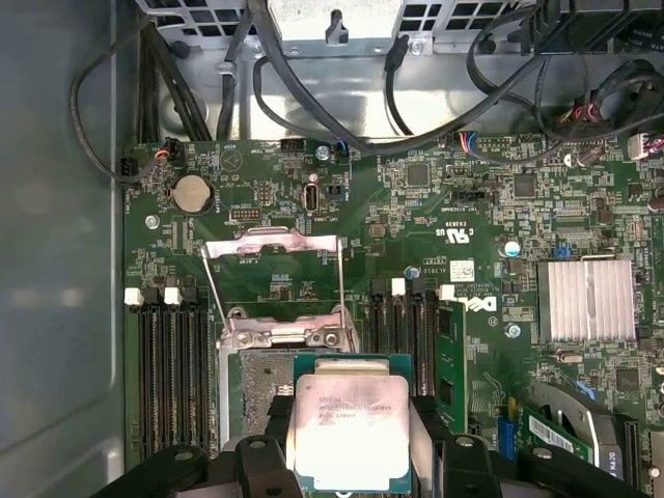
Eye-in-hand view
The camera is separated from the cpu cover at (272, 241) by 8.7 inches.
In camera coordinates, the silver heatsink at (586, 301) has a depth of 8.3 inches.
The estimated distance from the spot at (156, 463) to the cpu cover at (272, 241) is 5.2 inches.
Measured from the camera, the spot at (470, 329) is 8.7 inches away.
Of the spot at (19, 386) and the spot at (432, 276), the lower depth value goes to the spot at (19, 386).
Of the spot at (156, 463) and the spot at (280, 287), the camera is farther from the spot at (280, 287).
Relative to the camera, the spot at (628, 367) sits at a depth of 8.6 inches.
